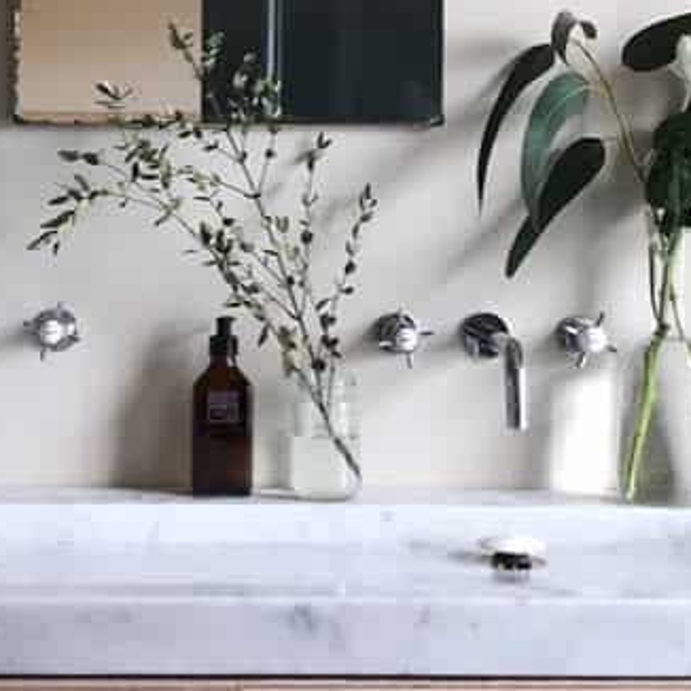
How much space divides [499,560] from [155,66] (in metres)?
0.61

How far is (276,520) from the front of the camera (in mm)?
1971

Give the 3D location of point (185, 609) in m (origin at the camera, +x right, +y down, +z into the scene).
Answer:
(-0.13, 0.21, 1.58)

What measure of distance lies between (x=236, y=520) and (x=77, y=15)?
542 millimetres

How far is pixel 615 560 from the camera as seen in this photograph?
6.41ft

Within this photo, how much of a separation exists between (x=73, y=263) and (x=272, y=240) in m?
0.21

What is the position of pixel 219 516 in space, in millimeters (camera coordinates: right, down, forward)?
(-125, 168, 1969)

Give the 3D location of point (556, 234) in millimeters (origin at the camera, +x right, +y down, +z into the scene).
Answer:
(222, -118, 2090)

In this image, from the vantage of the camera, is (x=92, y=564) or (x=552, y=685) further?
(x=92, y=564)

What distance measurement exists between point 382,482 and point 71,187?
1.48ft

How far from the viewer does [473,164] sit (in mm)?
2083

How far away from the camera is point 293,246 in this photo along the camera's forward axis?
206 centimetres

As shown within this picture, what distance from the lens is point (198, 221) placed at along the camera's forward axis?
206 centimetres

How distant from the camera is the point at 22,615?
1566 mm

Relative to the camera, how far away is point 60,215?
2.05m

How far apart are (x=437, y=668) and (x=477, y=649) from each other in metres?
0.04

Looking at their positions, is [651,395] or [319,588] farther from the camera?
[651,395]

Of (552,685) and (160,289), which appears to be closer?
(552,685)

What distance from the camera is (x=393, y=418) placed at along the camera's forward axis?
2.09 meters

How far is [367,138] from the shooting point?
2067 millimetres

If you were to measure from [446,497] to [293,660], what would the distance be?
1.61ft
